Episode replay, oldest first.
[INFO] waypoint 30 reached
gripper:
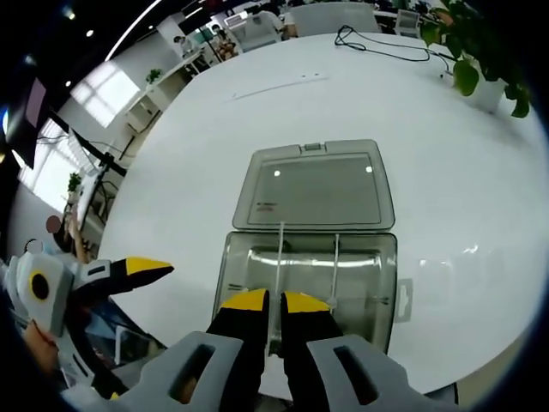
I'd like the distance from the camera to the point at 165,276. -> 24.4 centimeters
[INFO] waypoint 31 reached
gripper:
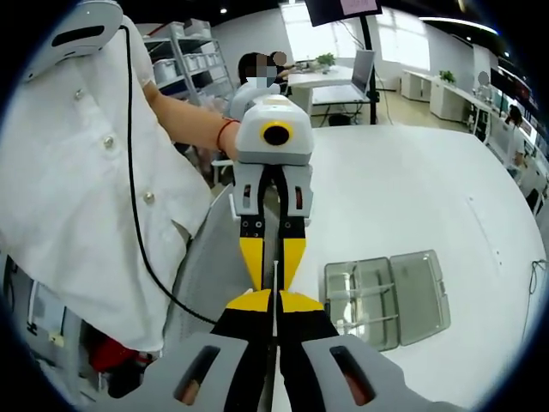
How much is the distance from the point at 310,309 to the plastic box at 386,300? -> 25.3 centimeters
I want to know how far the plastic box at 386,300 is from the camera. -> 23.8 centimeters
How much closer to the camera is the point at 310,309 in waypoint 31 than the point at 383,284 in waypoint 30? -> 5.3 centimeters
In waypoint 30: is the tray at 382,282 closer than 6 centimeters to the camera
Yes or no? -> no
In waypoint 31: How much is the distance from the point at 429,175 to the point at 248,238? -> 56.9 centimeters
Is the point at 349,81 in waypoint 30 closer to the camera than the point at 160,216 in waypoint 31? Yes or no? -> no
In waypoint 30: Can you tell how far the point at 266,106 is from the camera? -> 33.7 centimeters
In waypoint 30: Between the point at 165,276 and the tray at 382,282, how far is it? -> 30.3 centimeters
